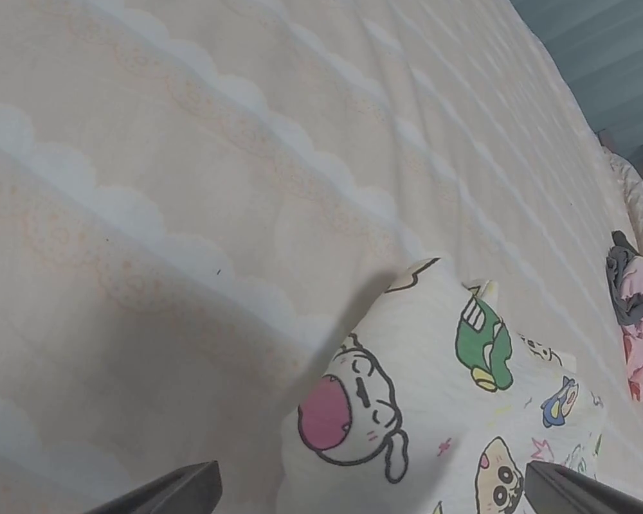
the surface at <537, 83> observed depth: 22.2 inches
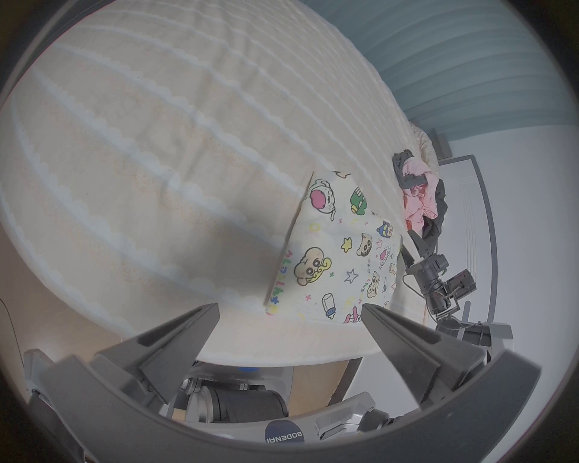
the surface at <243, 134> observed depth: 6.7 inches
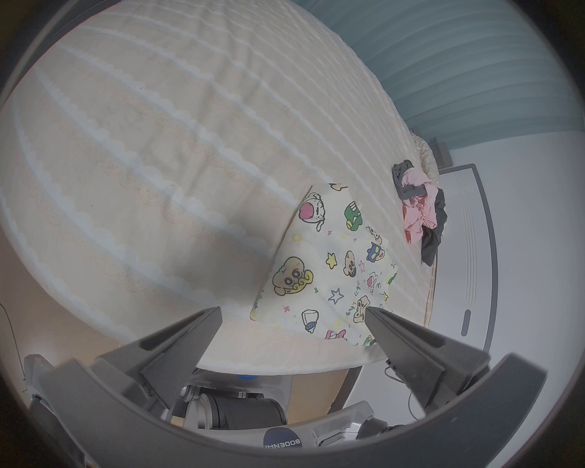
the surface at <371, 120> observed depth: 17.2 inches
